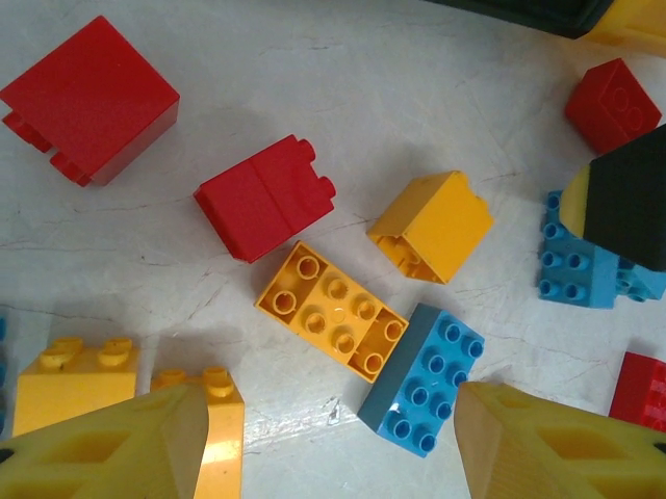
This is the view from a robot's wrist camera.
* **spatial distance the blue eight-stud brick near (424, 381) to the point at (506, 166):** 0.125 meters
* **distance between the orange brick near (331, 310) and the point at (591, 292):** 0.140 meters
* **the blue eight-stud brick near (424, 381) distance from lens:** 0.186 meters
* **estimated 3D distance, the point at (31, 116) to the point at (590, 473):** 0.153 meters
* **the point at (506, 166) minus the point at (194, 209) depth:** 0.060 meters
